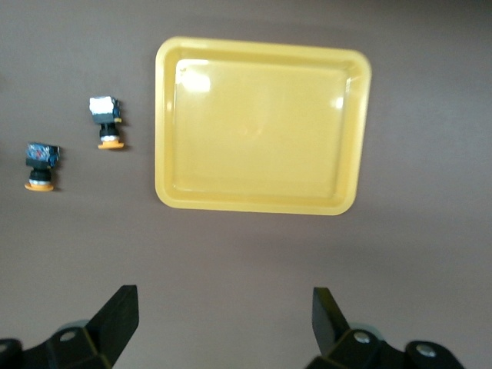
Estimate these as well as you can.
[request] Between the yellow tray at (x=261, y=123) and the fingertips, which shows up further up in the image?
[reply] the yellow tray at (x=261, y=123)
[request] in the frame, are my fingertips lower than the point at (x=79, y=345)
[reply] no
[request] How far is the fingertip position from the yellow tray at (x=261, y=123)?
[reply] 14.7 inches
